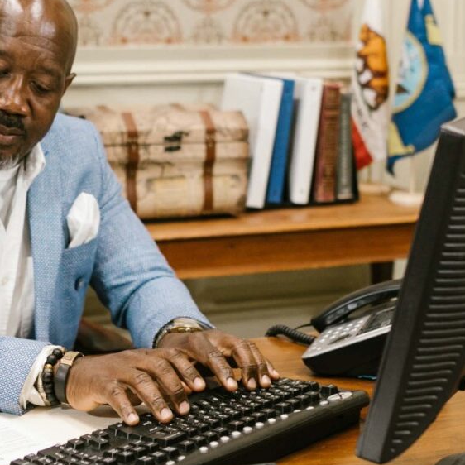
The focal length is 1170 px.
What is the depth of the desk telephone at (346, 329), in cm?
163.4
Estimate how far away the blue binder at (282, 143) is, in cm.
315.2
